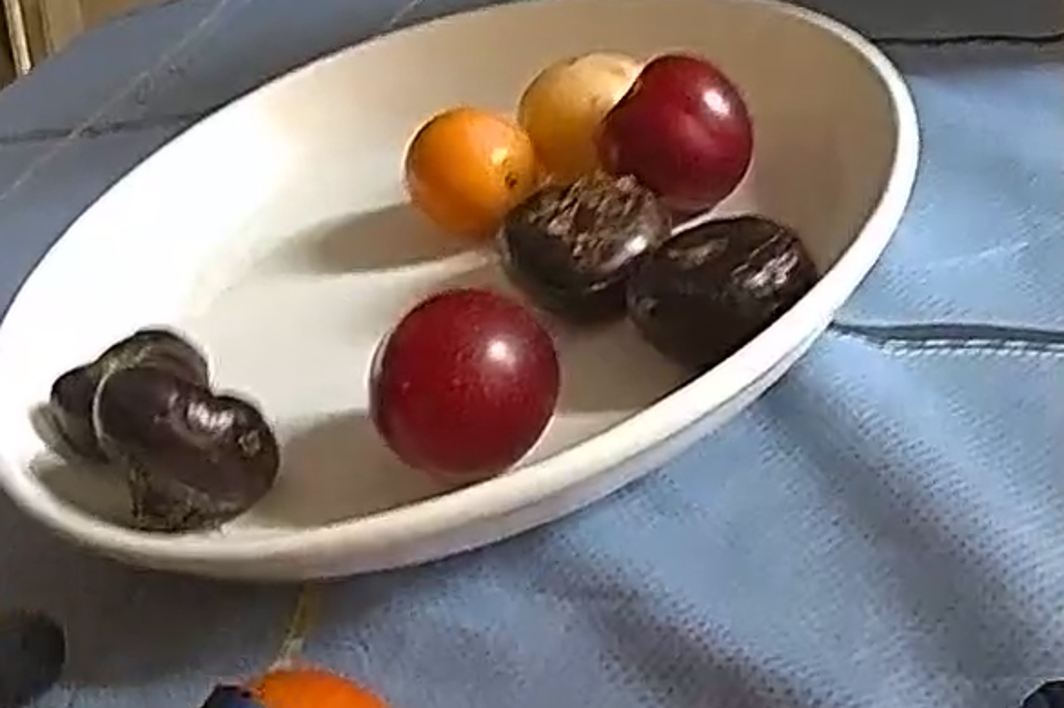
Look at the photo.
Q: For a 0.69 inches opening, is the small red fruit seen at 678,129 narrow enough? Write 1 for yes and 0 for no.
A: 0
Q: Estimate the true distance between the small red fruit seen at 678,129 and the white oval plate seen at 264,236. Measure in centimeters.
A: Close to 14.9 centimeters.
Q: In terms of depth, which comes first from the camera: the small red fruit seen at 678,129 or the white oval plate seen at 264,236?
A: The small red fruit is closest.
